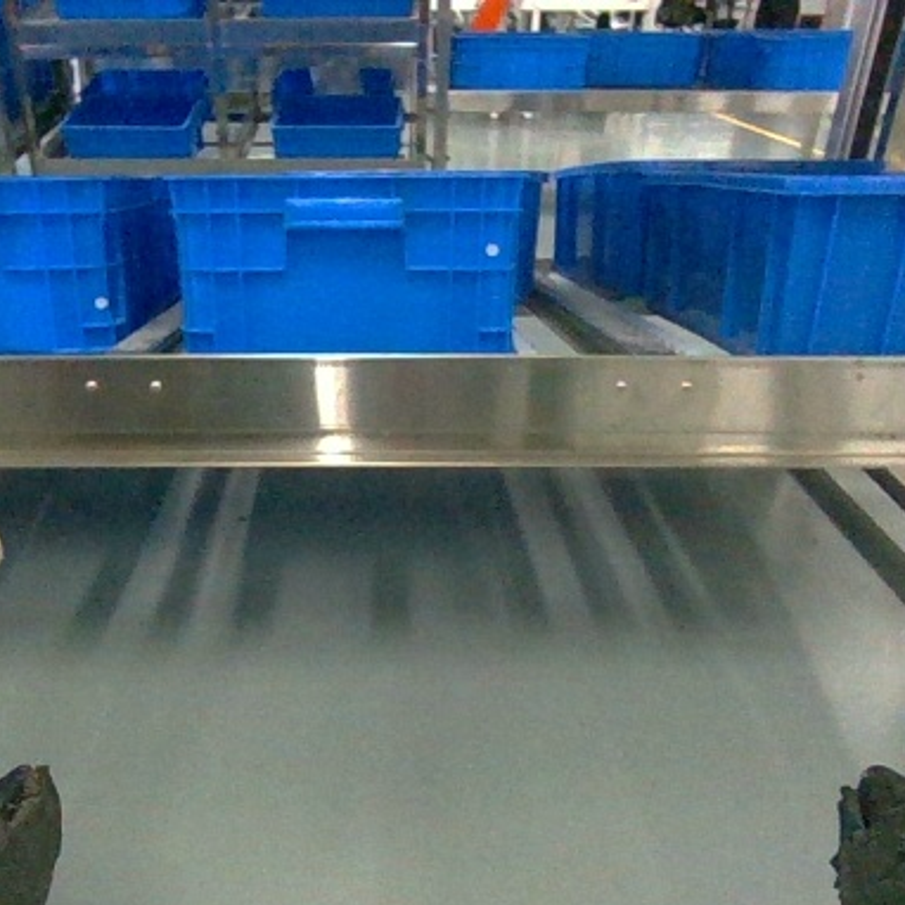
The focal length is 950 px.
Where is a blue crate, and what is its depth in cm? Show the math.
Location: (299, 261)
Opposite edges: (181, 262), (517, 262)
Span in pixels = 517 - 181 = 336 px
True span ≈ 29.9 cm
Depth = focal length × true span / span in pixels = 950 × 29.9 / 336 = 84.5 cm
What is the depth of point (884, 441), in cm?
84.6
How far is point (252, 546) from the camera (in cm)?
128.1
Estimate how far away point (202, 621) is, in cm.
112.6
